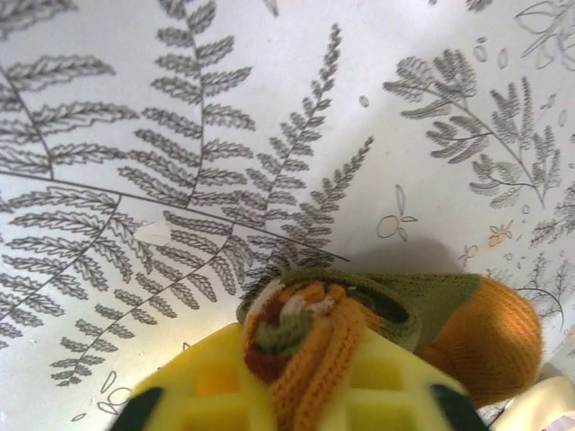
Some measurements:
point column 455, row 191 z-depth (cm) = 11.6
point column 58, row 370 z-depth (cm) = 7.8
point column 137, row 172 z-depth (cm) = 6.8
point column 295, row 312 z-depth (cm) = 7.9
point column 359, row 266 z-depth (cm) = 11.0
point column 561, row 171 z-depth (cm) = 14.3
